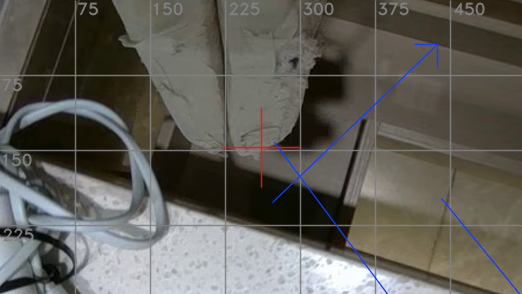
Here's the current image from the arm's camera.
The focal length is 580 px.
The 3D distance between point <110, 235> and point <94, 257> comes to 3.0cm.
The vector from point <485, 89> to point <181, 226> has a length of 68.3cm.
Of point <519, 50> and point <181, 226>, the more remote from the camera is point <519, 50>.
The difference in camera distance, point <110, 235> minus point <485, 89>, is -56.2cm.
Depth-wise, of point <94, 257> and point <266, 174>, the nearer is point <94, 257>.
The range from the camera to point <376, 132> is 78.6cm.
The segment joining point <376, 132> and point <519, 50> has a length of 27.4cm.
